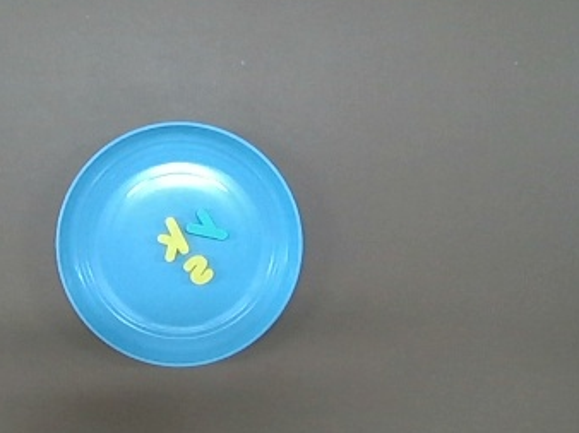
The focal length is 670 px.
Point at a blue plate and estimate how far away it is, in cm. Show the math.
Location: (120, 283)
Opposite edges: (55, 244), (302, 244)
Size in the image = 302 − 55 = 247 px
Physical size ≈ 19.9 cm
Distance from the camera = focal length × physical size / size in the image = 670 × 19.9 / 247 = 54.0 cm
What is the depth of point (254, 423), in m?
0.571
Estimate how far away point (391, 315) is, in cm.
56.8
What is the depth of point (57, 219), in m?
0.554
